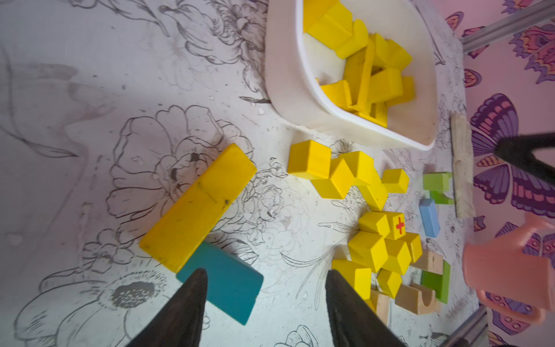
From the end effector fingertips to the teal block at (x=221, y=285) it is 56 mm.
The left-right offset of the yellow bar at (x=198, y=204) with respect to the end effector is 49 mm left.
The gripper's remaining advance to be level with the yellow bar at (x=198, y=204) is 51 mm.
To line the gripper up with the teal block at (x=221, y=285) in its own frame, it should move 32 mm left and 39 mm down.
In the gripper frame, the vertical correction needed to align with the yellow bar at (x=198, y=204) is 6 mm up.
